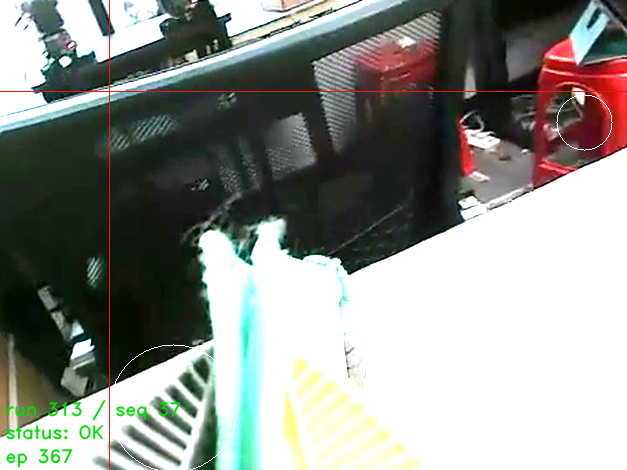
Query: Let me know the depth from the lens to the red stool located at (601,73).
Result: About 1.773 meters.
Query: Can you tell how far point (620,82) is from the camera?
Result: It's 1.727 meters away.
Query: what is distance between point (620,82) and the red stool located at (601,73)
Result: approx 0.067 meters
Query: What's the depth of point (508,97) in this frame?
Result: 2.577 meters, roughly.
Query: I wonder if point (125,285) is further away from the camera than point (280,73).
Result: yes
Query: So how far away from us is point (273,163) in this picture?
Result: The depth is 0.589 meters.
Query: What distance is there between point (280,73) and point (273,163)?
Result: They're about 0.096 meters apart.
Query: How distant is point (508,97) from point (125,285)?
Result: I'd say 2.267 meters.
